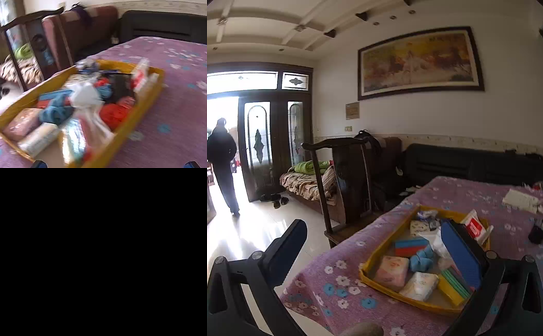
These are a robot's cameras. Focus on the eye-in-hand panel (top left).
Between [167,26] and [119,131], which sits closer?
[119,131]

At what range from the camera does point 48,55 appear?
969mm

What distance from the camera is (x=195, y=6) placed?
146.4 centimetres

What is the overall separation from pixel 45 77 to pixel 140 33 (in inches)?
45.72

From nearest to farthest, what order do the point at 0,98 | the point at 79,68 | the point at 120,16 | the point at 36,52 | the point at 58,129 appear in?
the point at 58,129 → the point at 79,68 → the point at 36,52 → the point at 120,16 → the point at 0,98

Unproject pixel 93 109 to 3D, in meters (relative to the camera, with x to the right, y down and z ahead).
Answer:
(-0.016, 0.041, 0.270)

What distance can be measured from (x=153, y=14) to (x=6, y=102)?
85.98 inches

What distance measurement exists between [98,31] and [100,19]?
0.149 meters

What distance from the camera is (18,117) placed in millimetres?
293

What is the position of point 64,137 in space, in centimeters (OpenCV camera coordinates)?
(-6.1, 8.0, 24.0)

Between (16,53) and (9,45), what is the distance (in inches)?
73.52

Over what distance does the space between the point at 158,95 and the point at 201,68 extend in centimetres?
22.7

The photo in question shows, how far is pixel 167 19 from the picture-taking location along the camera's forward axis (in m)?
1.547

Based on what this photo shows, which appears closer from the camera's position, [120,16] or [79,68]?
[79,68]

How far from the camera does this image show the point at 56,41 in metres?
1.397

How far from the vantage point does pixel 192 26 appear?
1.400m

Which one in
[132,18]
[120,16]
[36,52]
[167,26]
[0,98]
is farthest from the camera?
[0,98]

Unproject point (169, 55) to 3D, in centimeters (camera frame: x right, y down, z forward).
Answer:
(23.9, -11.1, 58.2)

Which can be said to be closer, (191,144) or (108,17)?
(191,144)

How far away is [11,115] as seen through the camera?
30.4 cm

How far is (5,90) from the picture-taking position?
8.059 feet

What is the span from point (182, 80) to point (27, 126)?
14.61 inches

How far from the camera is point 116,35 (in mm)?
1891
